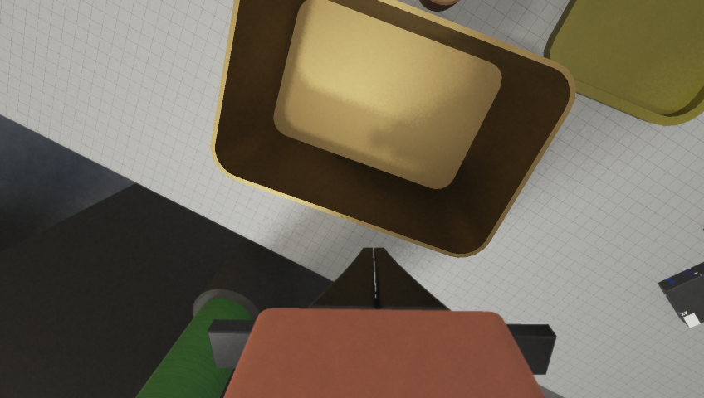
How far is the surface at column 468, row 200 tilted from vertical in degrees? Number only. 0
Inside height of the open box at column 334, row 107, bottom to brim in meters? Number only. 0.121
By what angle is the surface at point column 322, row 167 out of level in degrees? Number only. 90
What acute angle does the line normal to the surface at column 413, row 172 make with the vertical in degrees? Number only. 0
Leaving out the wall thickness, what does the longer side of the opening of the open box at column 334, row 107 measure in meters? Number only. 0.189
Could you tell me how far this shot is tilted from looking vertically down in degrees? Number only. 24
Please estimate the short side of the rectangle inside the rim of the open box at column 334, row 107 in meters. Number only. 0.125
